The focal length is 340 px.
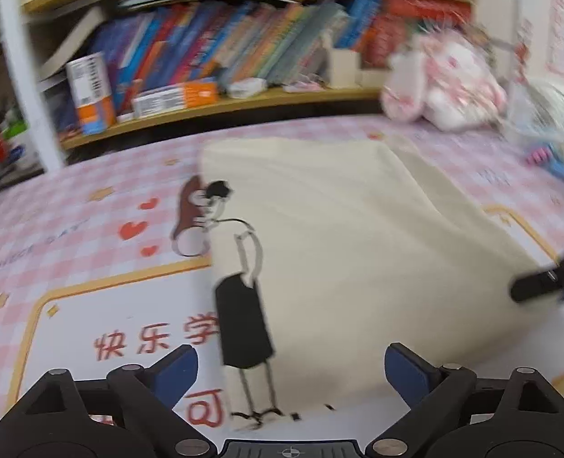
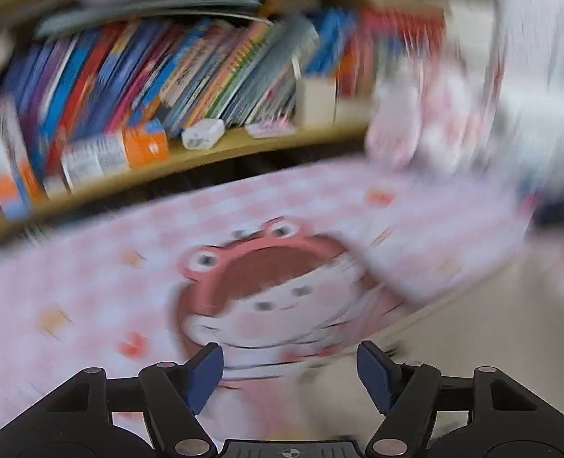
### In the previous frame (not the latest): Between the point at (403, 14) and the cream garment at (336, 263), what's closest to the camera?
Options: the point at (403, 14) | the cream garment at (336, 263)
the cream garment at (336, 263)

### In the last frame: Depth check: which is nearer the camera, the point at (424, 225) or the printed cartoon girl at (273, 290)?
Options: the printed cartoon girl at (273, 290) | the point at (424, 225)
the printed cartoon girl at (273, 290)

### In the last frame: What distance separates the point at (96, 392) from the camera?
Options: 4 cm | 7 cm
7 cm

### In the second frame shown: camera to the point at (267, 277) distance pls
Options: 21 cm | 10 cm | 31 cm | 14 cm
31 cm

